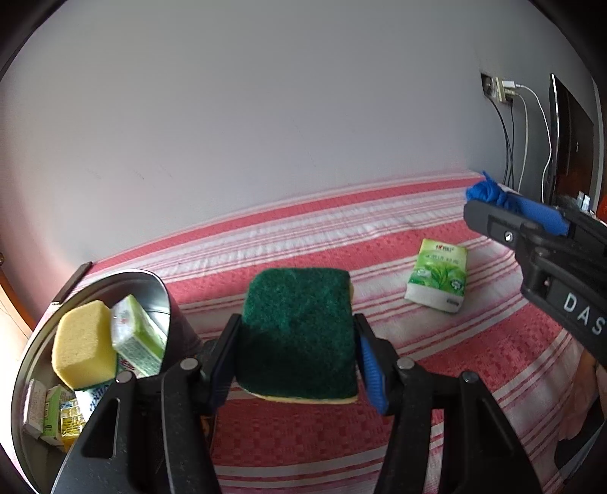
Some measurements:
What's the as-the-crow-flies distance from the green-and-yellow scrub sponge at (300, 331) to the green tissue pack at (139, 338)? 9.7 cm
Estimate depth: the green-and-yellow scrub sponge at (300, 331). 9.7 cm
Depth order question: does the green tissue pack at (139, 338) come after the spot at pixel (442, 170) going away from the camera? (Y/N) N
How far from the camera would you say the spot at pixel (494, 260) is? 19.6 cm
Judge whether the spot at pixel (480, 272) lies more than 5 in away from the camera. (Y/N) Y
